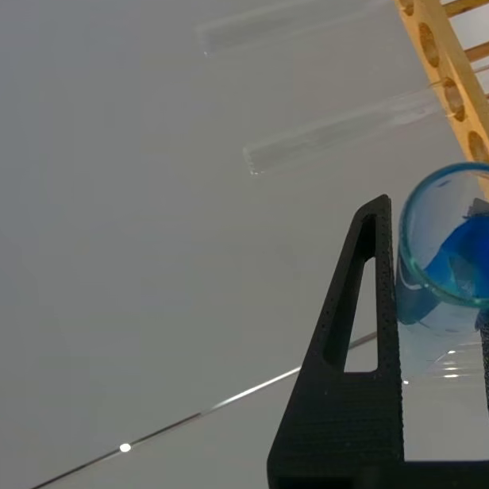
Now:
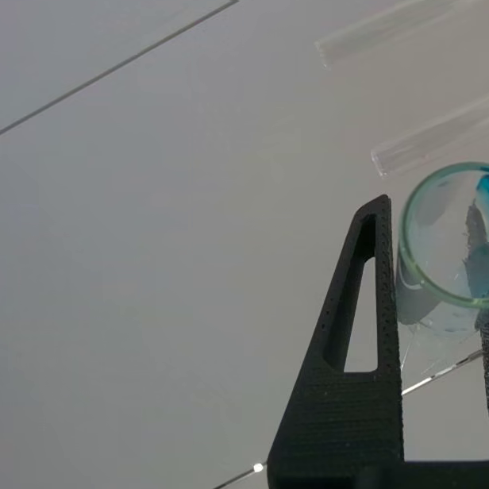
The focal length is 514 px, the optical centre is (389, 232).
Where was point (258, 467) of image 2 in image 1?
[110, 454]
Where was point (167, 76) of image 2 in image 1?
[37, 25]
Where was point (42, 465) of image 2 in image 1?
out of view
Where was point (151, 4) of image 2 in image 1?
out of view
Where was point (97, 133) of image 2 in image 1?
out of view
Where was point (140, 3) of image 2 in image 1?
out of view
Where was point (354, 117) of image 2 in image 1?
[245, 100]
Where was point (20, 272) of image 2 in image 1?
out of view
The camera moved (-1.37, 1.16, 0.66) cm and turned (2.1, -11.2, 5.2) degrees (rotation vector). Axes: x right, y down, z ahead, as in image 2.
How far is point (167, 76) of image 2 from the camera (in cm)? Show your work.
Match in image 1: (37, 25)
Lens distortion: too large to triangulate
Depth ≈ 49.0 cm
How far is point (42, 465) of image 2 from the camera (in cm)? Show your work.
Match in image 1: out of view, so can't triangulate
Depth ≈ 44.3 cm
